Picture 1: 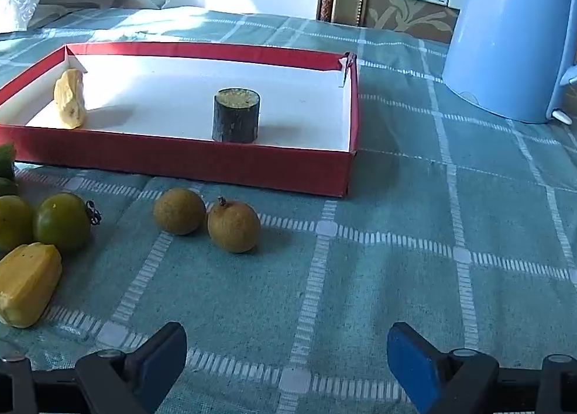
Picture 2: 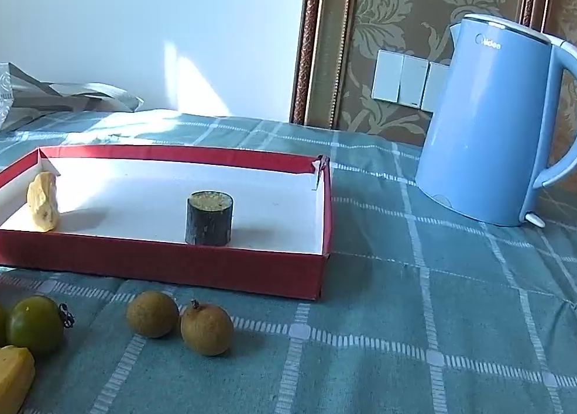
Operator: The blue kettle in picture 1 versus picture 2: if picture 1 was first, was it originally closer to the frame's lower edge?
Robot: no
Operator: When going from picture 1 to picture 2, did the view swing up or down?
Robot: up
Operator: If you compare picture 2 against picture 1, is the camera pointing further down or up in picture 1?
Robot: down
